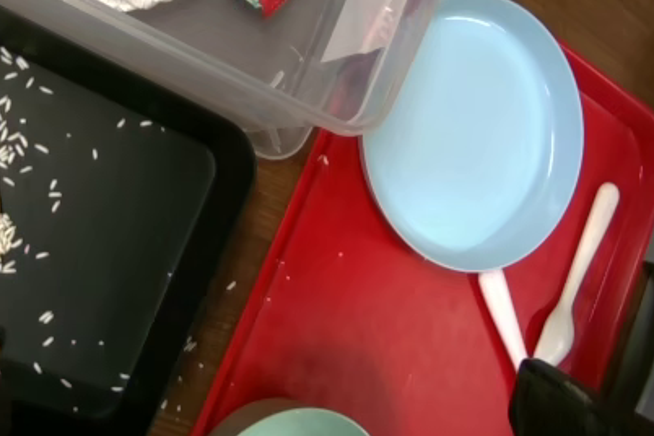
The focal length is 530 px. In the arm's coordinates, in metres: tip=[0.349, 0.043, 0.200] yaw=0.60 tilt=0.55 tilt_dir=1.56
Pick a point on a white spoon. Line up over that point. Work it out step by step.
White spoon: pixel (557, 335)
Spot straight below the gripper: (132, 255)
Gap right in the picture ≈ 0.311 m
Gap up in the picture ≈ -0.069 m
Picture right, in the arm's axes = (cos(yaw), sin(yaw)) = (cos(0.60), sin(0.60)) = (0.825, 0.565)
Picture up, in the arm's axes = (-sin(yaw), cos(yaw)) = (-0.565, 0.825)
Move = gap right * picture right + gap up * picture up = 0.311 * (0.825, 0.565) + (-0.069) * (-0.565, 0.825) = (0.296, 0.119) m
Target = tip + move = (0.349, 0.043) + (0.296, 0.119) = (0.645, 0.162) m
Length of the move = sqrt(0.296^2 + 0.119^2) = 0.319 m
Lined up before the move (within 0.02 m)? 0.319 >= 0.02, so no
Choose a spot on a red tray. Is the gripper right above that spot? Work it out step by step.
Red tray: pixel (365, 337)
Spot straight below the gripper: (132, 255)
Gap right in the picture ≈ 0.149 m
Gap up in the picture ≈ -0.058 m
Picture right, in the arm's axes = (cos(yaw), sin(yaw)) = (cos(0.60), sin(0.60)) = (0.825, 0.565)
Picture up, in the arm's axes = (-sin(yaw), cos(yaw)) = (-0.565, 0.825)
Move = gap right * picture right + gap up * picture up = 0.149 * (0.825, 0.565) + (-0.058) * (-0.565, 0.825) = (0.156, 0.036) m
Target = tip + move = (0.349, 0.043) + (0.156, 0.036) = (0.505, 0.079) m
Length of the move = sqrt(0.156^2 + 0.036^2) = 0.160 m
Lined up (within 0.02 m)? 0.160 >= 0.02, so no
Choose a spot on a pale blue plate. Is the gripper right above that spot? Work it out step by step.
Pale blue plate: pixel (474, 150)
Spot straight below the gripper: (132, 255)
Gap right in the picture ≈ 0.233 m
Gap up in the picture ≈ 0.067 m
Picture right, in the arm's axes = (cos(yaw), sin(yaw)) = (cos(0.60), sin(0.60)) = (0.825, 0.565)
Picture up, in the arm's axes = (-sin(yaw), cos(yaw)) = (-0.565, 0.825)
Move = gap right * picture right + gap up * picture up = 0.233 * (0.825, 0.565) + 0.067 * (-0.565, 0.825) = (0.154, 0.187) m
Target = tip + move = (0.349, 0.043) + (0.154, 0.187) = (0.503, 0.230) m
Length of the move = sqrt(0.154^2 + 0.187^2) = 0.242 m
Lined up (within 0.02 m)? 0.242 >= 0.02, so no
